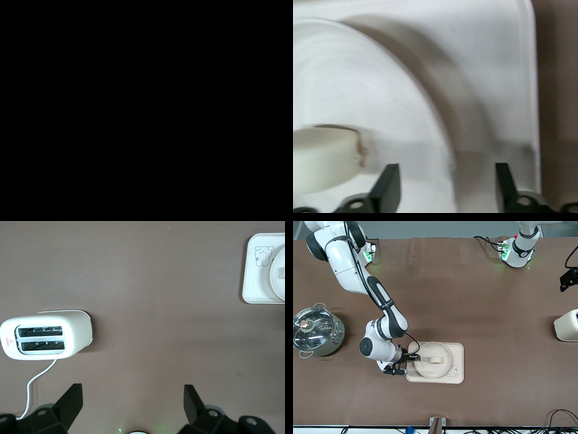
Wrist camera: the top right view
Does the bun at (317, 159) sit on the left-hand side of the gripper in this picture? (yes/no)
yes

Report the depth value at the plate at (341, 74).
about 0.199 m

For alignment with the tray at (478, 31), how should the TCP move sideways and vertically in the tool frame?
right 0.018 m / up 0.085 m

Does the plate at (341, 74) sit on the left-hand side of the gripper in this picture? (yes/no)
yes

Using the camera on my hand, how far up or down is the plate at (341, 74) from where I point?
up 0.056 m

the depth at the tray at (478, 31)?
about 0.158 m

